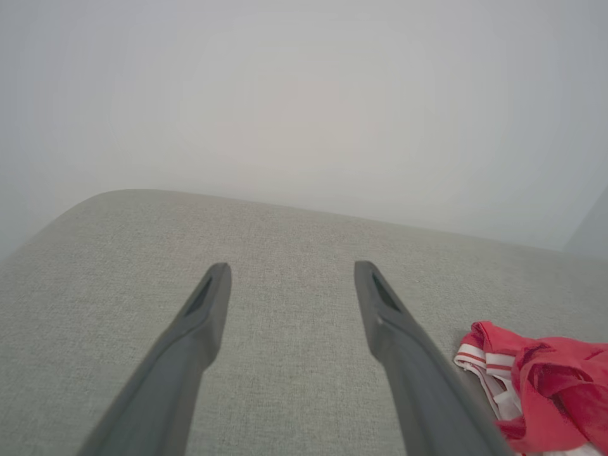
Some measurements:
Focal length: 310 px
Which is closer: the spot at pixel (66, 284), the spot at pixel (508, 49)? The spot at pixel (66, 284) is closest.
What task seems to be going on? Possibly picking up or folding clothing
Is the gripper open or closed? Open
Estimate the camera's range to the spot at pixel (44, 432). The spot at pixel (44, 432) sits about 17.9cm away.
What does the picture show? Two dark gripper fingers are over a plain grey fabric-like surface, with a crumpled red-and-white garment at the lower right and a pale wall behind.
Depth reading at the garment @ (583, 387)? It's roughly 21.1cm from the lens.
